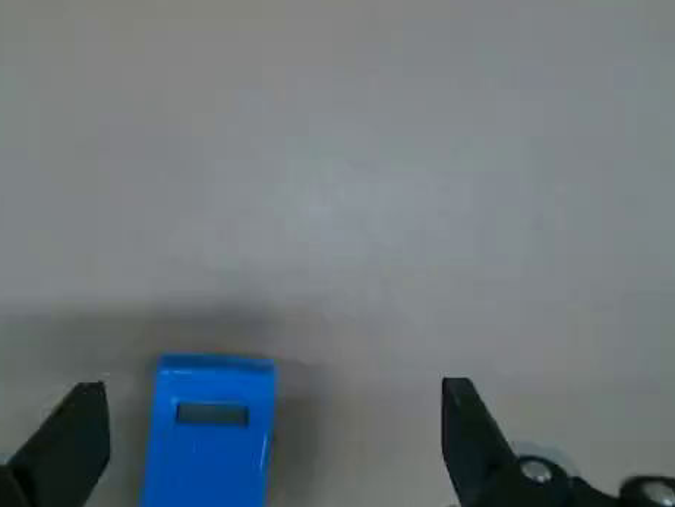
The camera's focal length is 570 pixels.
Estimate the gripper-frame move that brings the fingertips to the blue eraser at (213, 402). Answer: Go 3.4 cm left, 4.8 cm down and 8.2 cm forward.
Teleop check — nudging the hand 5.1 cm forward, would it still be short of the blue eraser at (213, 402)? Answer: Yes.
